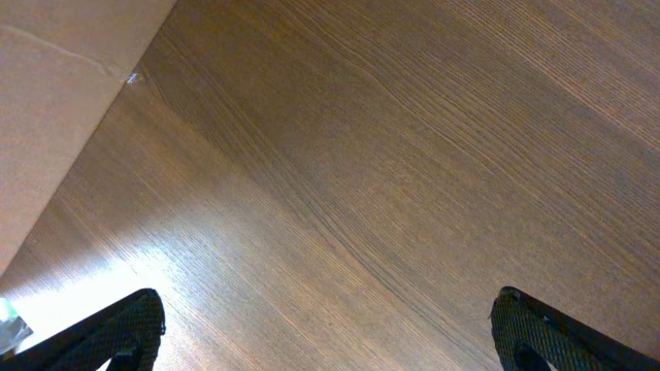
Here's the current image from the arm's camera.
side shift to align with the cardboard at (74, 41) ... left: 28 cm
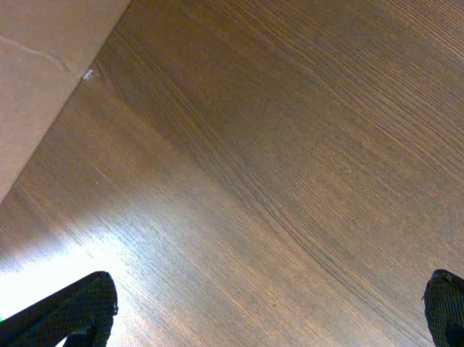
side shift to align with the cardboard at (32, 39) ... left: 28 cm
